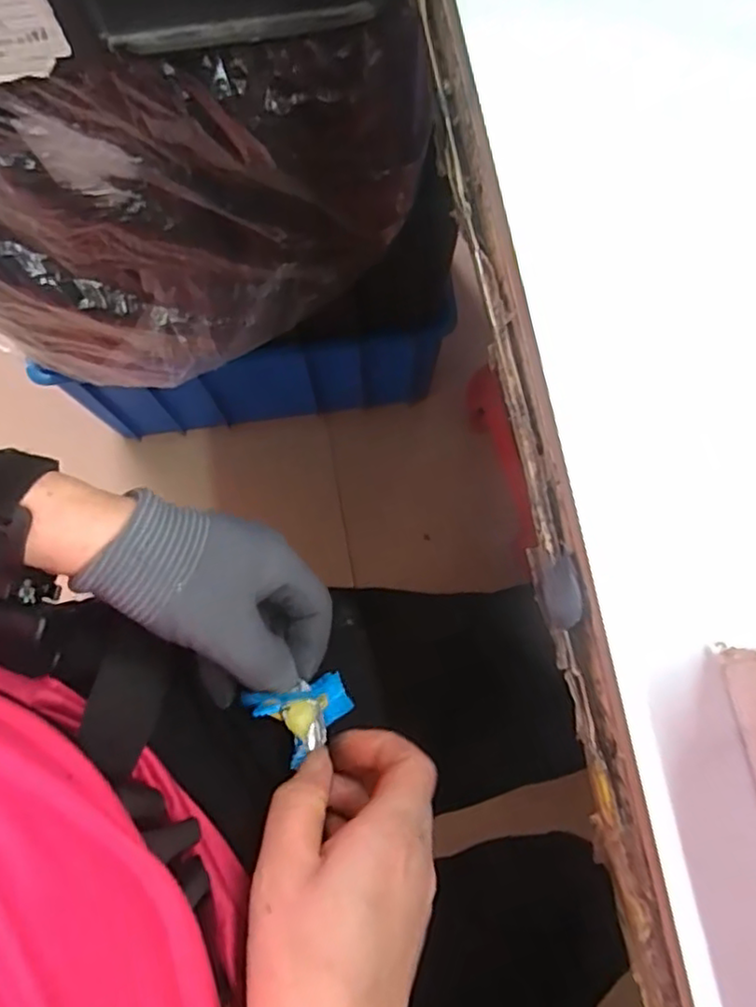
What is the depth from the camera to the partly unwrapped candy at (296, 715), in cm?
31.1
